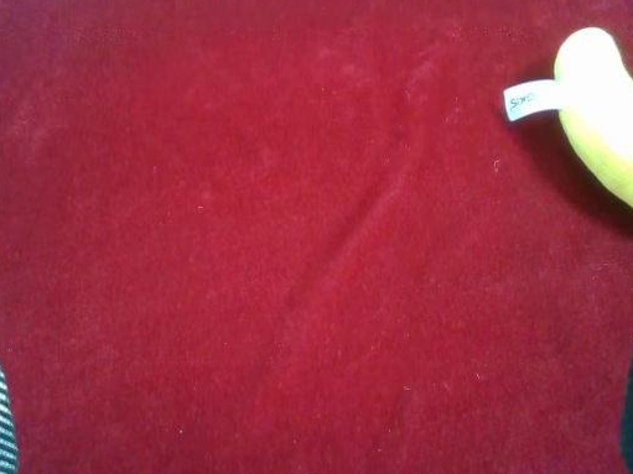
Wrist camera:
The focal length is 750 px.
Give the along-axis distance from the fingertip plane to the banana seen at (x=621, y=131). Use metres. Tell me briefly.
0.312 m along the approach axis.
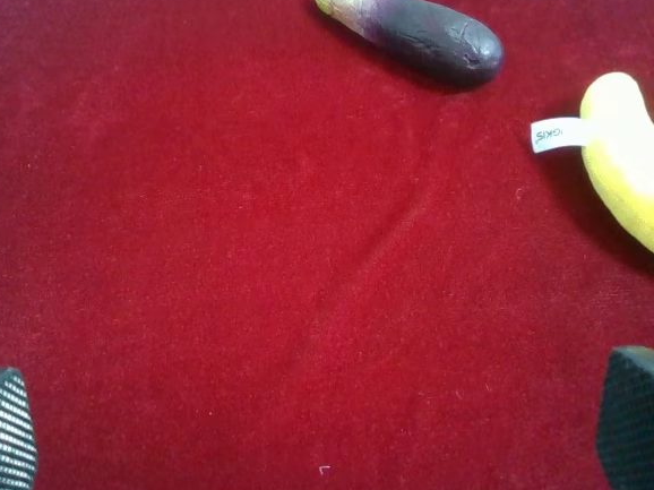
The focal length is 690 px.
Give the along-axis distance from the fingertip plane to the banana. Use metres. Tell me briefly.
0.312 m along the approach axis.
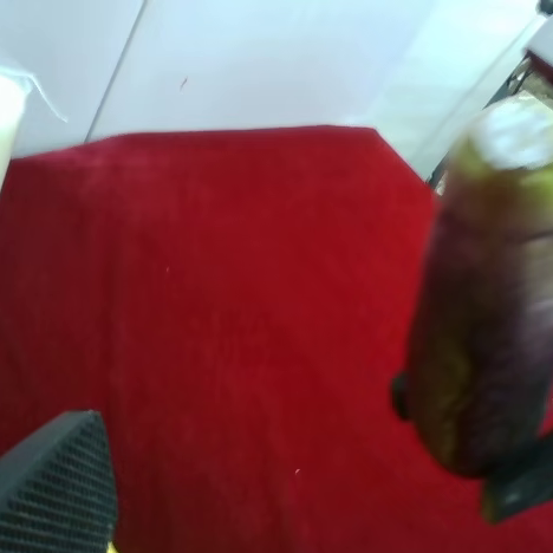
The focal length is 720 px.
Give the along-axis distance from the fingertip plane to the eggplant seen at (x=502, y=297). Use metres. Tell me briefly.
0.042 m along the approach axis.
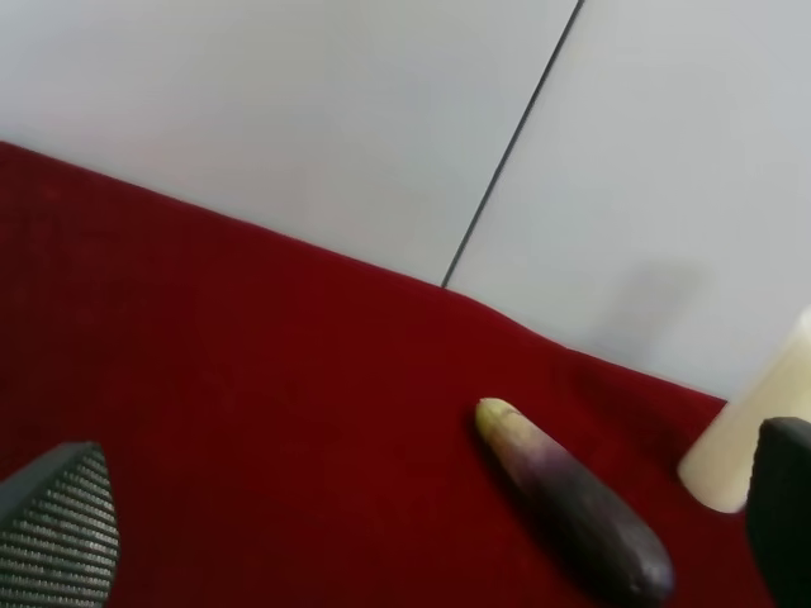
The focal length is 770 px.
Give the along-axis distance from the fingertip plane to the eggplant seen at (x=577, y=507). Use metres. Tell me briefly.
0.257 m along the approach axis.
